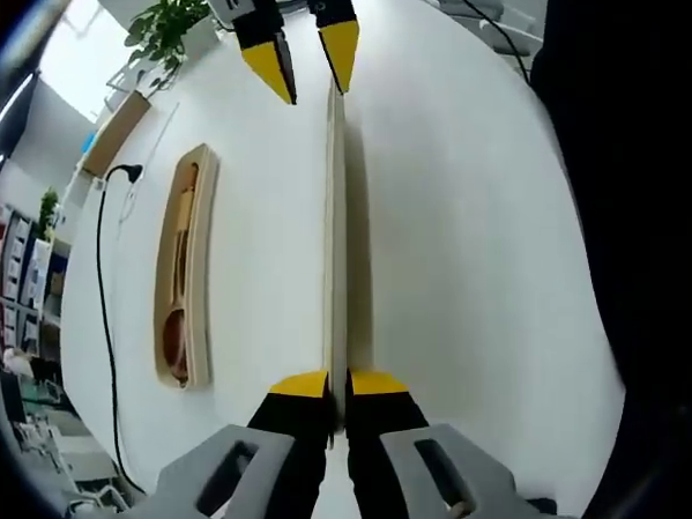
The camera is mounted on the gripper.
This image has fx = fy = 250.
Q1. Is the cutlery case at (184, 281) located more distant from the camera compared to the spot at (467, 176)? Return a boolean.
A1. True

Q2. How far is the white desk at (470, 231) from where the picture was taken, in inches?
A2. Around 5.5 inches.

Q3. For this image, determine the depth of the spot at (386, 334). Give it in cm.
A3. Estimated at 13.5 centimeters.

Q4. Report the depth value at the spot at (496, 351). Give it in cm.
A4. The spot at (496, 351) sits about 11.5 centimeters away.

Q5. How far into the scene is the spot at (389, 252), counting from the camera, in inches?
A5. The depth is 5.8 inches.

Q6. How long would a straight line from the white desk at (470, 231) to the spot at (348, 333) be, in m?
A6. They're about 0.098 meters apart.

